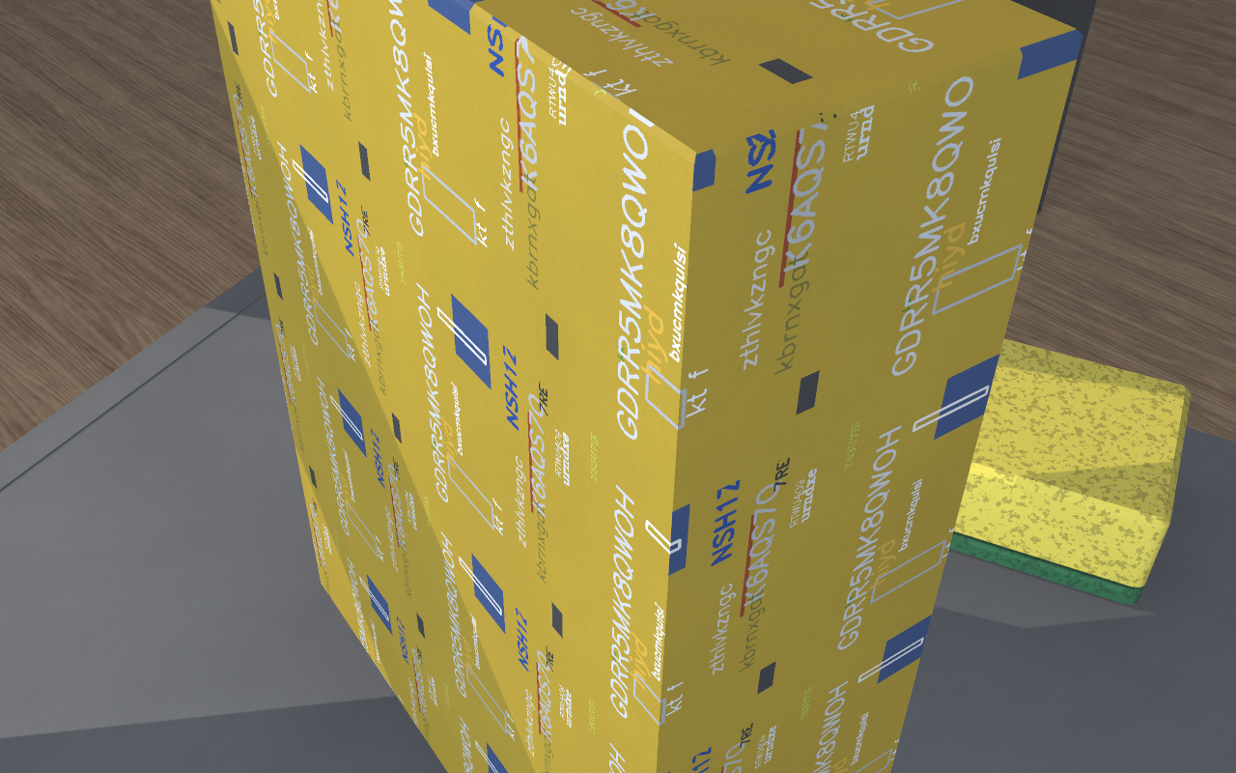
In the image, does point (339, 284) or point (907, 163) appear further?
point (339, 284)

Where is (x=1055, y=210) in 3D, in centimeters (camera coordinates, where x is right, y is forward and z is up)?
(101.3, 291.9, 40.8)

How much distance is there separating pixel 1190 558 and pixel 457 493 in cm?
23.6

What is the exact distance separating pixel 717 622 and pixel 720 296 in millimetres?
57

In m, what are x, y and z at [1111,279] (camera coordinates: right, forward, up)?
(1.056, 2.697, 0.228)

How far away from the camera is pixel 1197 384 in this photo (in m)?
2.421

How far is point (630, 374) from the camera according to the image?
15.1 centimetres

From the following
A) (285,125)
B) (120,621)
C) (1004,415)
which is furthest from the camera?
(1004,415)

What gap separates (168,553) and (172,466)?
0.037m

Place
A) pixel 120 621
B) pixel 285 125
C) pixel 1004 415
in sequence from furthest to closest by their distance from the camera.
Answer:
pixel 1004 415, pixel 120 621, pixel 285 125

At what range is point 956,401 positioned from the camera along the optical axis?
181mm

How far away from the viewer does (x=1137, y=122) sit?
10.740 feet

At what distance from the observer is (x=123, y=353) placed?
2436 millimetres

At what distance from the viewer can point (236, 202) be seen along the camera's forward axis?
2.881 metres

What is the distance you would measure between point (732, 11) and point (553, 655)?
0.108m

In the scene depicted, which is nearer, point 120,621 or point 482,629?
point 482,629

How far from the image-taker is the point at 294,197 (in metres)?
0.239

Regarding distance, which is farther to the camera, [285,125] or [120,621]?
[120,621]

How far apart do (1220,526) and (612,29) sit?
29.3 cm

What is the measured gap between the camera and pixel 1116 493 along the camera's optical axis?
0.330 meters

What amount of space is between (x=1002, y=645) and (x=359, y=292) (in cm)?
20.0

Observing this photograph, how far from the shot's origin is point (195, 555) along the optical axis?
1.152ft

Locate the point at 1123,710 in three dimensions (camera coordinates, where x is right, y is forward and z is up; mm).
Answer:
(126, 316, -81)
